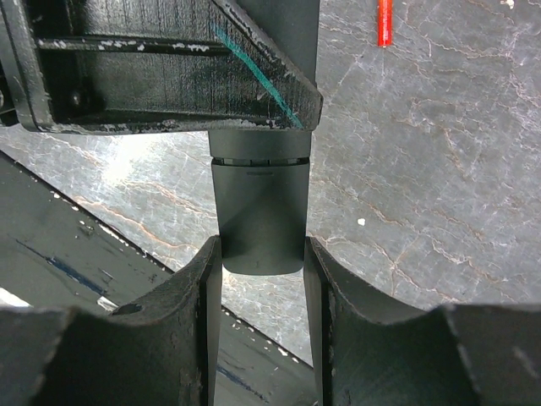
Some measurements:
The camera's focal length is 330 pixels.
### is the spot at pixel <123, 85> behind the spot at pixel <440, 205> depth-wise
No

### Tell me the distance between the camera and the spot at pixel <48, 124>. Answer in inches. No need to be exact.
4

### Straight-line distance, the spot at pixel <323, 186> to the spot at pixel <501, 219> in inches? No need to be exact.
7

